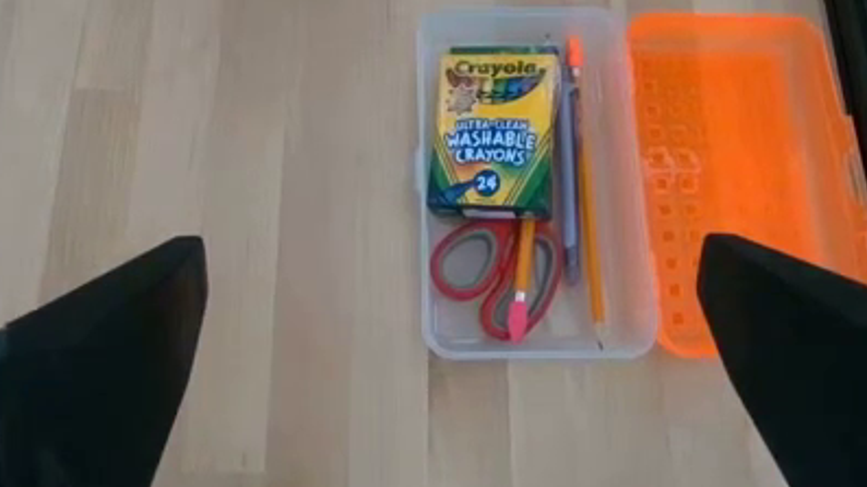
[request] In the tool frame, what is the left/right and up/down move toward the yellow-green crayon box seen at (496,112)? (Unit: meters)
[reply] 0.058 meters to the right / 0.077 meters down
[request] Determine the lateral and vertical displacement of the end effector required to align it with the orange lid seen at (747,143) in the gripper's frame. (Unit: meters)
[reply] 0.234 meters to the right / 0.109 meters down
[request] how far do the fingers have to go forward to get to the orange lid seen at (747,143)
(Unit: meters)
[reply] Approx. 0.346 meters
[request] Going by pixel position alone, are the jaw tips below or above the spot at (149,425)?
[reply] Above
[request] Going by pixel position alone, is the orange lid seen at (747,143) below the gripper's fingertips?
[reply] No
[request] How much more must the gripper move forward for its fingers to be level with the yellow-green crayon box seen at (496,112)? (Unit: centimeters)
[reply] Approx. 31.0 centimeters
